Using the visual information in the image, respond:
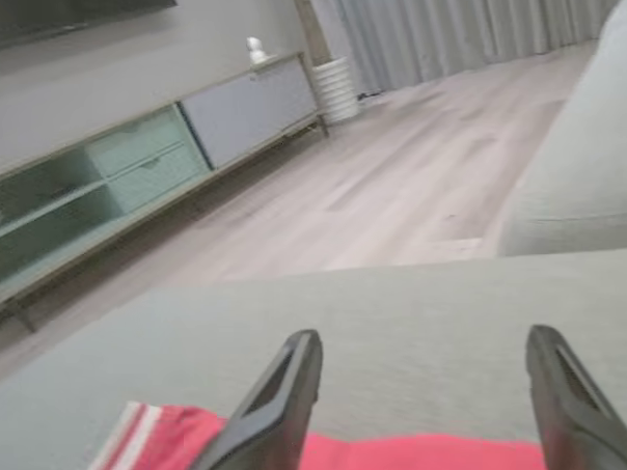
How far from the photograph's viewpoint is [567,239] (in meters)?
0.45

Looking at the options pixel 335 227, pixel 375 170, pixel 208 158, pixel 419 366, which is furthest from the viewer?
pixel 208 158

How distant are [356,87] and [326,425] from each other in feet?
13.44

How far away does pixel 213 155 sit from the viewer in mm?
2512

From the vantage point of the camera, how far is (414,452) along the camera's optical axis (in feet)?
0.56

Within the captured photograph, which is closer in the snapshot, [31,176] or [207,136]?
[31,176]

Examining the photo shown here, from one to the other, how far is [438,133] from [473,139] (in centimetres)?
31.4

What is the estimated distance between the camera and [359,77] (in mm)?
4090

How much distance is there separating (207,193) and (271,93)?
62.5cm

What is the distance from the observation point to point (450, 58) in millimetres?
3618

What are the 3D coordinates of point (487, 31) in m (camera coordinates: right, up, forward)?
(1.141, 1.340, 3.400)

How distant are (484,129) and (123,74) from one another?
167.4cm

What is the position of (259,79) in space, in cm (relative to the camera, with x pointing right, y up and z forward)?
(-25.3, 76.6, 278.0)

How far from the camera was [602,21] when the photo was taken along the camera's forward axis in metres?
2.96

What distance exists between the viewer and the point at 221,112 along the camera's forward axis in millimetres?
2564

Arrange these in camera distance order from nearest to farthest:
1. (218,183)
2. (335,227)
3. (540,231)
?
(540,231), (335,227), (218,183)

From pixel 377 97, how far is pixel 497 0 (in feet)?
3.52

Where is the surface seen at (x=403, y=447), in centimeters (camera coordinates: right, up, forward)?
(3.2, -7.8, 17.9)

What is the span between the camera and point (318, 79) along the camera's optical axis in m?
3.25

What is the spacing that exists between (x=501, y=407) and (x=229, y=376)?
0.19 metres

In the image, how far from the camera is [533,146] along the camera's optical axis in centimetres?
168.5

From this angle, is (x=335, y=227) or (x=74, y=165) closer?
(x=335, y=227)

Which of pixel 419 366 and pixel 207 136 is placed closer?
pixel 419 366
